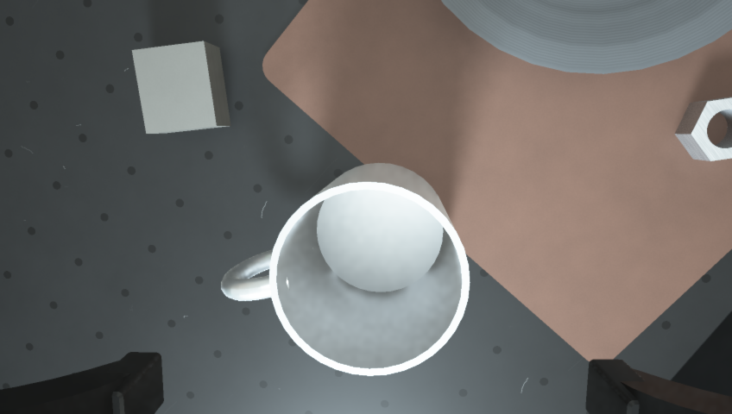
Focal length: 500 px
My fingers vs the block located at <181, 87>: how far apart, left to right? (in millimetres) Use a full sentence.
Relative to the jaws, the side-to-side position of the block located at <181, 87> is 109 millimetres left.
The mug located at <364, 272> sideways from the fingers: how far? (in millimetres) Use a full sentence.
Relative to the jaws, the side-to-side position of the mug located at <364, 272> is 6 millimetres left.
In the wrist cam view, is the nut located at <697, 129> up or down from where the gripper points, and by how much? (in millimetres) Use a full sentence.
The vertical component of the nut located at <697, 129>'s offset from the gripper axis, in the wrist image, is 50 millimetres up.
Give the distance from the end effector fingertips to the surface at <561, 183>. (in millimetres) Use a full sentence.
The separation between the fingertips and the surface at <561, 183> measures 232 millimetres.
How far forward along the tool axis does the mug located at <364, 272> sit relative to the gripper's fingertips? (in millimetres) Use a full sentence.
The approach depth from the fingertips to the mug located at <364, 272> is about 207 millimetres.
Report fingertip-to-surface at <306, 317> range. (in millimetres) Tell me briefly.
Distance from the fingertips to the surface at <306, 317>: 136 millimetres.
Gripper needs to go left or right to reach the nut located at <697, 129>? Use a full sentence.
In this image, the nut located at <697, 129> sits on the gripper's right.
